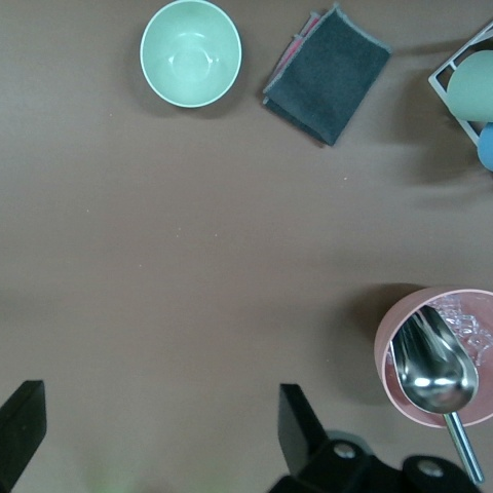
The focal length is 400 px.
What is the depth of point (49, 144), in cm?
54.0
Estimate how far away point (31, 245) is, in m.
0.57
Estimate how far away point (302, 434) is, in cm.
11.5
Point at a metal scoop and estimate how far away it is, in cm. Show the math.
Position in the image: (439, 377)
Edges: (428, 411), (477, 376)
Size in the image = √((477 − 428)² + (411 − 376)²) = 60 px
Real size ≈ 7.8 cm
Distance from the camera = focal length × real size / size in the image = 400 × 7.8 / 60 = 52.0 cm
